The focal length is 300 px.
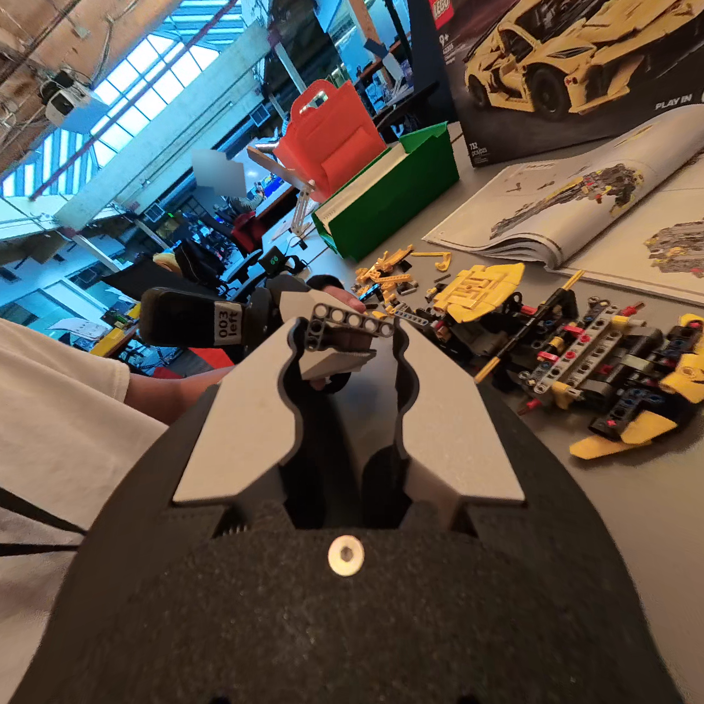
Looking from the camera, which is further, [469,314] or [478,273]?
[478,273]

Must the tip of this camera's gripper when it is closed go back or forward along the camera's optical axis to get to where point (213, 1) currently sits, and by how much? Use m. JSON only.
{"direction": "forward", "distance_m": 4.373}

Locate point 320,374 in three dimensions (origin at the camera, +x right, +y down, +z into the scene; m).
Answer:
(-0.021, 0.015, 0.194)

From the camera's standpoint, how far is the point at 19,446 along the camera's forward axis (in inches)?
9.82

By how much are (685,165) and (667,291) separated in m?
0.170

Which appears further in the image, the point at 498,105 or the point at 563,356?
the point at 498,105

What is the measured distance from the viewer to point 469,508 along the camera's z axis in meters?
0.061

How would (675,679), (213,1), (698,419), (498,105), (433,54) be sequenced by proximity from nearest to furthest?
(675,679), (698,419), (498,105), (433,54), (213,1)

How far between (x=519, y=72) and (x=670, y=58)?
0.168m

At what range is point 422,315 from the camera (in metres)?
0.341

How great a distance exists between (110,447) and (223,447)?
33.1 cm

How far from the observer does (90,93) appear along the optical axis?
3.371 m

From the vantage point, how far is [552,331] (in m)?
0.221

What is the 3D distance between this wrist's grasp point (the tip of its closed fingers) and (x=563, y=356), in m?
0.158

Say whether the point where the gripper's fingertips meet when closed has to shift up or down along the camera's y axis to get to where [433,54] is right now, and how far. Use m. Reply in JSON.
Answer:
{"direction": "up", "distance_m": 1.110}

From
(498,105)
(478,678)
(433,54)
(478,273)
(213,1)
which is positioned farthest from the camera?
(213,1)

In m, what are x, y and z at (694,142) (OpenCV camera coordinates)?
(0.313, -0.192, 0.270)

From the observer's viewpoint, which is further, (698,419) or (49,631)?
(698,419)

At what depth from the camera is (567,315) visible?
24.0 cm

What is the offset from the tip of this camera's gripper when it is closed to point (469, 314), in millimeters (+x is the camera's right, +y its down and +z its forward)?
(92, -14, 78)

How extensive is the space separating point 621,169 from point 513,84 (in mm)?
259

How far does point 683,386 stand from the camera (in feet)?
0.504

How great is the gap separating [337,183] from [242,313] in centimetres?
94.1

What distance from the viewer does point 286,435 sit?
0.076 meters

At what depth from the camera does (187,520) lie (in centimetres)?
5.8

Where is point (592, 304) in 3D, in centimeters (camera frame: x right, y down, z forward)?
(18.0, -3.5, 22.1)

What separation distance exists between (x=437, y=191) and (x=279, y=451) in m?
0.650
